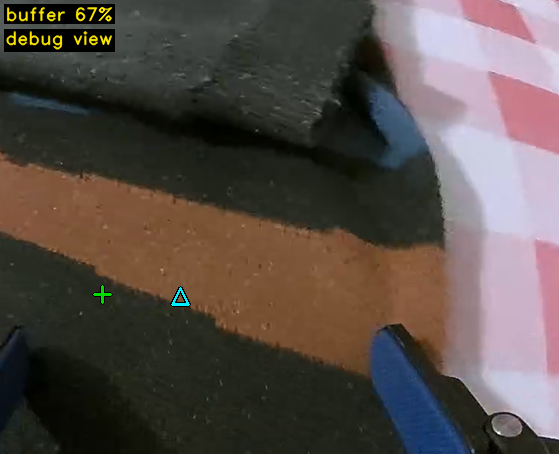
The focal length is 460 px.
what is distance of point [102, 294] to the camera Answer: 12.0 cm
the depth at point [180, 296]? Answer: 12.3 cm
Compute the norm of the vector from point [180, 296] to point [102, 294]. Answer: 2.2 cm
